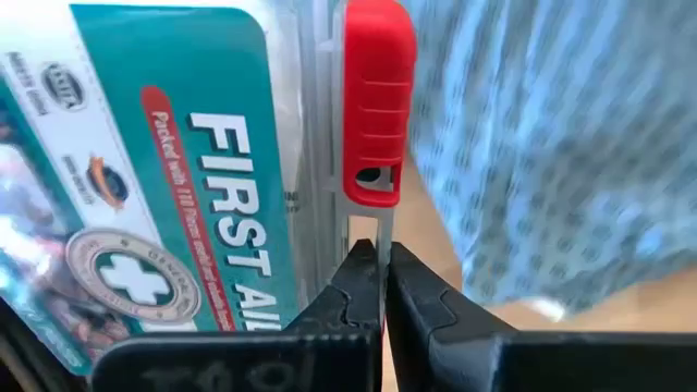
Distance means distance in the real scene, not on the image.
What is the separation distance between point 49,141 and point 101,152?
14 millimetres

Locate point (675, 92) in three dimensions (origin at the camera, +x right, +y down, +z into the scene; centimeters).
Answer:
(16.1, -5.3, 17.3)

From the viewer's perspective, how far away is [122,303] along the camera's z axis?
0.123m

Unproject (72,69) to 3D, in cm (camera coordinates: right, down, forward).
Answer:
(-6.4, -3.0, 8.0)

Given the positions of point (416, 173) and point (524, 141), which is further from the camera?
point (416, 173)

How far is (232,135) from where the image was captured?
84 millimetres

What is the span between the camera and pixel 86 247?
0.110 m

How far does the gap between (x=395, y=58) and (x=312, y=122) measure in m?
0.026

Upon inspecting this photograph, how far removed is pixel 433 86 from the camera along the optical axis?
0.182 m

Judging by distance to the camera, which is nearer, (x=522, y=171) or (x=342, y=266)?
(x=342, y=266)

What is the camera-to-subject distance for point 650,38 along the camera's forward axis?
17.0 centimetres

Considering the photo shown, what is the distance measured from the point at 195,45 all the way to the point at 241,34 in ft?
0.035

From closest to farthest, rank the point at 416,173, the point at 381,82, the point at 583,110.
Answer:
1. the point at 381,82
2. the point at 583,110
3. the point at 416,173

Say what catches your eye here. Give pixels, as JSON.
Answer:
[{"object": "first-aid kit", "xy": [173, 173]}]

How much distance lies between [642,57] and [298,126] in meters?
0.184

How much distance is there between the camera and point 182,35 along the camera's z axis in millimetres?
73

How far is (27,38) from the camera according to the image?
7.8 cm

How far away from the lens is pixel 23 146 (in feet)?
0.305
